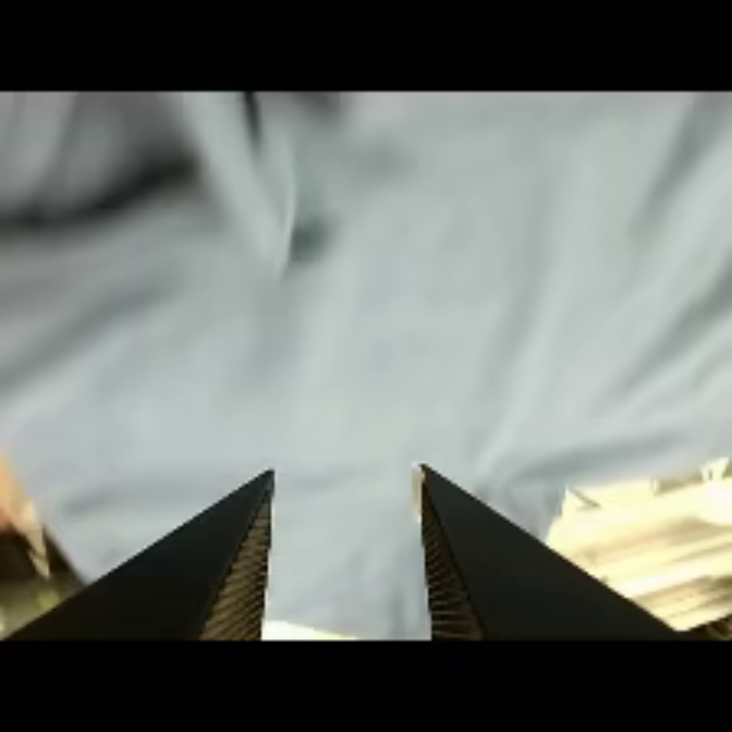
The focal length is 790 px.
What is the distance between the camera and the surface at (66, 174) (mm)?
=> 220 mm
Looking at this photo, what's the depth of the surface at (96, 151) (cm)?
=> 21.7 cm
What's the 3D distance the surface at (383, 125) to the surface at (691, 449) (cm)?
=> 33.3 cm
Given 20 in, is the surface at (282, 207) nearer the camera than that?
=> yes
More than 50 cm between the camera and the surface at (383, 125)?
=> no
